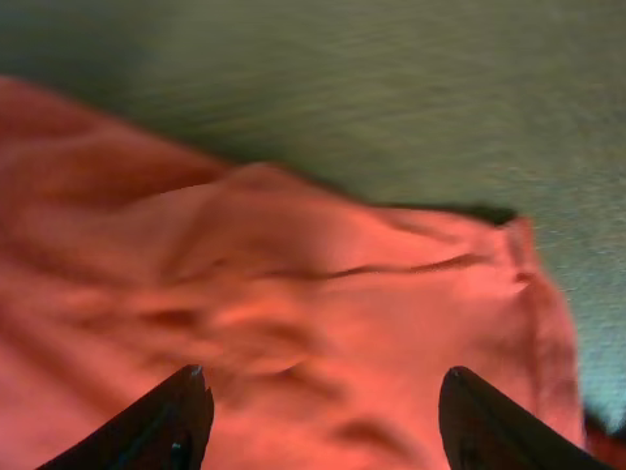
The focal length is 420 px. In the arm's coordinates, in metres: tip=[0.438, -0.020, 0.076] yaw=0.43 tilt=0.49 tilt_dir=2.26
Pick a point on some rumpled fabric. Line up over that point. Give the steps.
Rumpled fabric: at (300, 300)
Spot straight below the gripper: (350, 325)
Gap right in the picture ≈ -0.022 m
Gap up in the picture ≈ 0.010 m
Picture right, in the arm's axes = (cos(yaw), sin(yaw)) = (cos(0.43), sin(0.43)) = (0.909, 0.417)
Picture up, in the arm's axes = (-sin(yaw), cos(yaw)) = (-0.417, 0.909)
Move = gap right · picture right + gap up · picture up = -0.022 · (0.909, 0.417) + 0.010 · (-0.417, 0.909) = (-0.024, 0.000) m
Target = tip + move = (0.438, -0.020) + (-0.024, 0.000) = (0.414, -0.020) m
Length of the move = √((-0.024)² + 0.000²) = 0.024 m
Lined up to begin with (within 0.02 m)? 0.024 ≥ 0.02, so no
